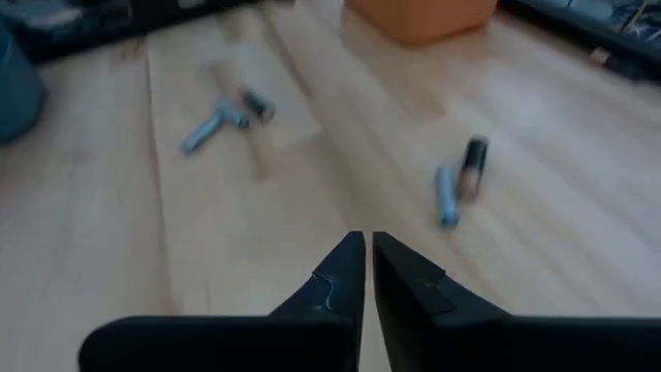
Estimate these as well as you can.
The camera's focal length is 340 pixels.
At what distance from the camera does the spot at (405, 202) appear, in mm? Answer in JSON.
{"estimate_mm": 220}

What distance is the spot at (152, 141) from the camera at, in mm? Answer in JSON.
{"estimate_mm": 293}

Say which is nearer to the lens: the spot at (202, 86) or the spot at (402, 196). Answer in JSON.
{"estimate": "spot at (402, 196)"}

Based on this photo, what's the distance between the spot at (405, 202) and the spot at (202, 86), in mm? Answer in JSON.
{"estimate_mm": 244}

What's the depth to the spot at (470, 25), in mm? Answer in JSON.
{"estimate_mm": 341}

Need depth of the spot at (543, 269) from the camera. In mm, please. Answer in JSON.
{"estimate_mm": 181}

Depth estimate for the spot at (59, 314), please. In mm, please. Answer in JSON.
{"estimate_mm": 197}

